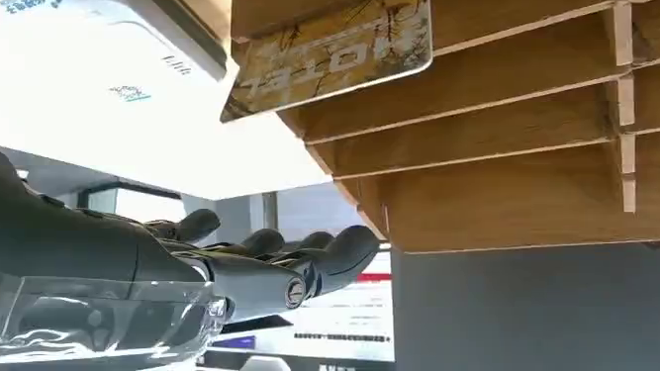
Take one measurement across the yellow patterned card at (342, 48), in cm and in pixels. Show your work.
Real size ≈ 5.4 cm
Edge pixels: (235, 81), (430, 22)
Size in the image = √((430 - 235)² + (81 - 22)²) = 204 px
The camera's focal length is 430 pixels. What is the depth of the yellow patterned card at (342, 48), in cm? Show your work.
Distance from the camera = focal length × real size / size in the image = 430 × 5.4 / 204 = 11.4 cm
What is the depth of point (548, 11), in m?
0.111
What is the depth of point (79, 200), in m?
3.776
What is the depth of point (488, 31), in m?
0.119
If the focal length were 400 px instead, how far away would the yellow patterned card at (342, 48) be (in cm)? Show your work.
Distance from the camera = focal length × real size / size in the image = 400 × 5.4 / 204 = 10.6 cm
